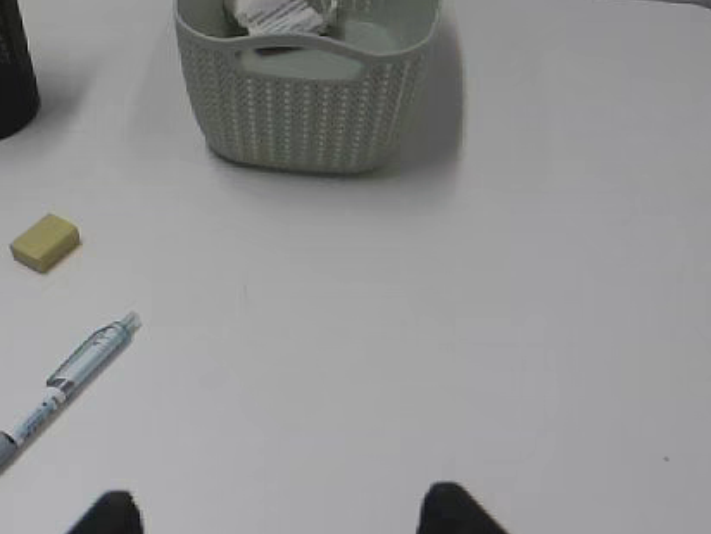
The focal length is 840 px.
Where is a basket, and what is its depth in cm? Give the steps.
Pixel: (283, 102)
Endpoints: (187, 84), (416, 84)
Apparent size = 416 - 187 = 229 px
Physical size ≈ 12.9 cm
Distance = focal length · physical size / apparent size = 840 · 12.9 / 229 = 47.3 cm
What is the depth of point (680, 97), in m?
0.578
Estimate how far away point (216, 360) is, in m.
0.427
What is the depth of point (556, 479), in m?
0.392
